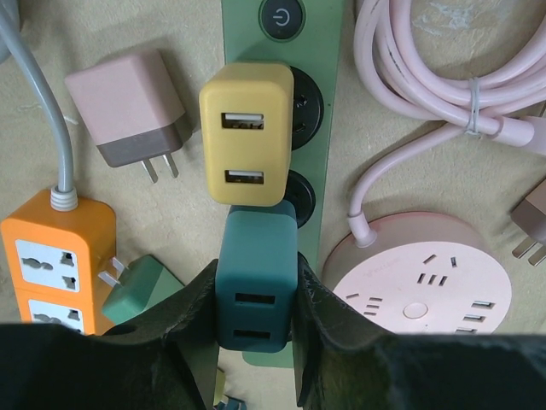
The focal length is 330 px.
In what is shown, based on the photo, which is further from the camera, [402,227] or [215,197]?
[402,227]

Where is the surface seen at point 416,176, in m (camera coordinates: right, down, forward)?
(0.078, -0.018, 0.185)

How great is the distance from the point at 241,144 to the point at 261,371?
0.067m

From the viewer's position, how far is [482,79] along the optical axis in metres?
0.145

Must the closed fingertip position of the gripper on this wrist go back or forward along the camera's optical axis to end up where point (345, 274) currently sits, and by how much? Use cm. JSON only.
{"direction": "forward", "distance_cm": 3.9}

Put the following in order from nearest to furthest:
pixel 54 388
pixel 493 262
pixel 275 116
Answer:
1. pixel 54 388
2. pixel 275 116
3. pixel 493 262

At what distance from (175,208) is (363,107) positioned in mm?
124

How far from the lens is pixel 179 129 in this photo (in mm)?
157

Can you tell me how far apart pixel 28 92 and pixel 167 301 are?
153mm

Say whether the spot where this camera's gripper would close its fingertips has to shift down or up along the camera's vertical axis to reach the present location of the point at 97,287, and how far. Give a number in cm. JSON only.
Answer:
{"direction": "down", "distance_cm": 2.5}

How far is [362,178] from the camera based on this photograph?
0.180 meters

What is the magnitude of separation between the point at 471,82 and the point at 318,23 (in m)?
0.075

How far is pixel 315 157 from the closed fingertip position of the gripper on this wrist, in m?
0.054

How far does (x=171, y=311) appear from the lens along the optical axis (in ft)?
0.275

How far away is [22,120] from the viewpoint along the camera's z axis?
0.585ft

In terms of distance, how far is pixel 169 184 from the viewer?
0.641 ft

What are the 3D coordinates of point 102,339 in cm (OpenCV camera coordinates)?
(-1.7, 1.3, 3.2)

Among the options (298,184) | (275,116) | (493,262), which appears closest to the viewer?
(275,116)

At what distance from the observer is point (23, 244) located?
0.603 ft

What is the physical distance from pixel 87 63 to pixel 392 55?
0.144 meters

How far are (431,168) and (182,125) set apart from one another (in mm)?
134

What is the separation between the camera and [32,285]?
20.1 cm

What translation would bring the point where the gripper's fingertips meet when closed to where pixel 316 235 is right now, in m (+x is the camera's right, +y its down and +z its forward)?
(0.028, -0.010, 0.026)

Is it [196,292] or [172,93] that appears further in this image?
[172,93]

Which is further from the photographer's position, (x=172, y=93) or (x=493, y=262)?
(x=493, y=262)

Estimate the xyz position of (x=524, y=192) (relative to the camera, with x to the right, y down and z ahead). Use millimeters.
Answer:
(141, -9, 187)

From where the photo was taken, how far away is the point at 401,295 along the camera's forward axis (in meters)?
0.194
